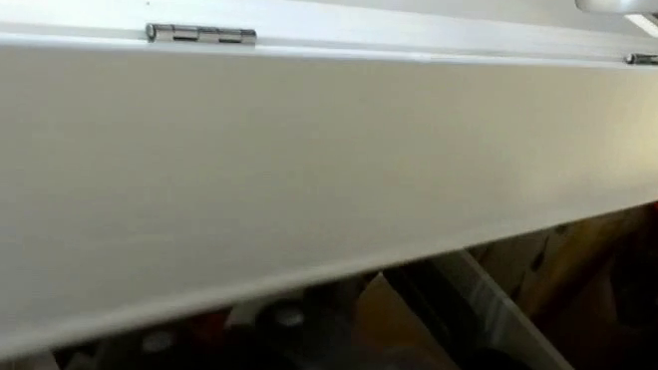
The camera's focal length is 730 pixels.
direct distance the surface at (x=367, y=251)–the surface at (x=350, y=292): 0.4 in.
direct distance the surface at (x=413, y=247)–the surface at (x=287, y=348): 1.5 in.
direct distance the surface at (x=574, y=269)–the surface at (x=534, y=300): 3.3 in.
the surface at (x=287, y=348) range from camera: 4.3 in.
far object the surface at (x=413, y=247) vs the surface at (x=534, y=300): The surface at (x=534, y=300).
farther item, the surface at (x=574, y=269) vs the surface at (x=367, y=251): The surface at (x=574, y=269).
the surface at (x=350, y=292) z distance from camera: 5.3 in.
